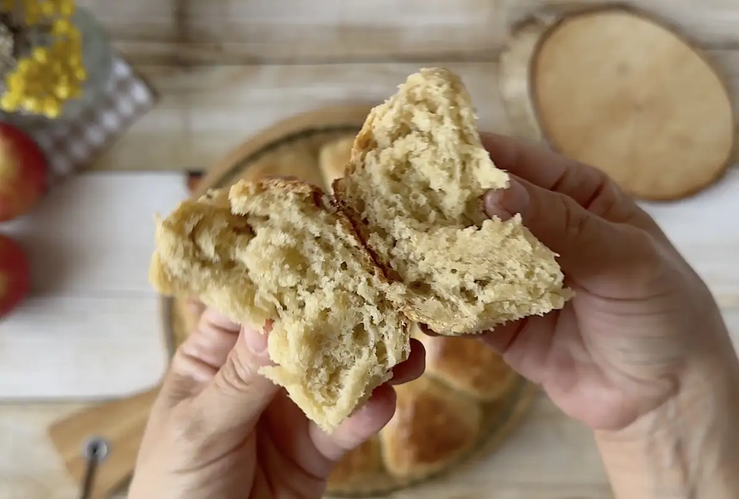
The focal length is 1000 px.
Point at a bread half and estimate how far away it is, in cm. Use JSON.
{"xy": [442, 212], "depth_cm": 35.5}
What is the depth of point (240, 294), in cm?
35.1
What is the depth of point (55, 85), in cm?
48.4
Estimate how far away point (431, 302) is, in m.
0.340
